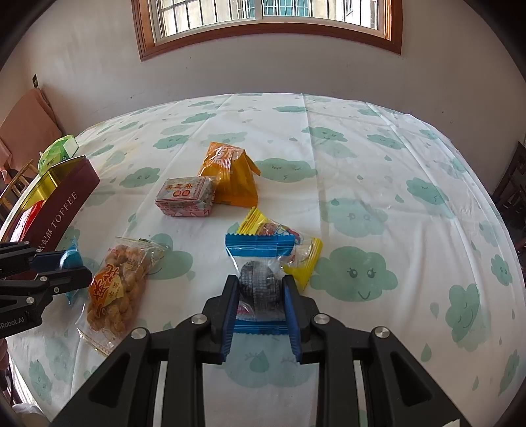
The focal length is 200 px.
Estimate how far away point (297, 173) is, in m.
0.204
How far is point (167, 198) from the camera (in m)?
0.158
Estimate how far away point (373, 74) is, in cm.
72.5
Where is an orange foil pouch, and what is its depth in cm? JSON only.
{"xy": [229, 163], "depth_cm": 16.9}
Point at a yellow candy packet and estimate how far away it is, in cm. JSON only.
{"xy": [300, 264], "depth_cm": 12.6}
